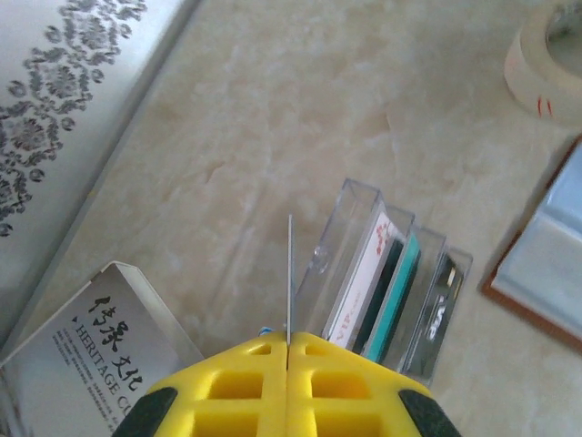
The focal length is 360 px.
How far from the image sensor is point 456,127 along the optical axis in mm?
320

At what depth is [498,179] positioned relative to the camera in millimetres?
300

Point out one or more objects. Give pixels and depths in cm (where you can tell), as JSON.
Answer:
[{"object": "thin credit card", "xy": [289, 274]}, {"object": "grey printed box", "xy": [83, 356], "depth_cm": 28.6}, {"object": "clear slotted rack", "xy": [364, 237]}]

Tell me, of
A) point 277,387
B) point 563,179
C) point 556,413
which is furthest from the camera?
point 563,179

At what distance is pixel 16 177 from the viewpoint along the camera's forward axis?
0.329 metres

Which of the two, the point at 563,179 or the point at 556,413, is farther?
the point at 563,179

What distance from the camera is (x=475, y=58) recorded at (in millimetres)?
336

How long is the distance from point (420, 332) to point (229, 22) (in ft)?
1.264

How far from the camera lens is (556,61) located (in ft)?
0.925

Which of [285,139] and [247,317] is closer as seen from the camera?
[247,317]

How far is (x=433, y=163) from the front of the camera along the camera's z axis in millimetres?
316

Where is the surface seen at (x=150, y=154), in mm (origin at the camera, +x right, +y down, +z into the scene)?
(-144, -72, 381)

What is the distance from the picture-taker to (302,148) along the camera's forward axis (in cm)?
34.6

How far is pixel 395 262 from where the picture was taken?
0.795ft

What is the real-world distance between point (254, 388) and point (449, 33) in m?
0.393

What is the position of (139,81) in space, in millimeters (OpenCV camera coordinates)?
(-170, -164, 416)

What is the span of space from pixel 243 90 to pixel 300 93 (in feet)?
0.207

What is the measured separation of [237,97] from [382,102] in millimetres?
149
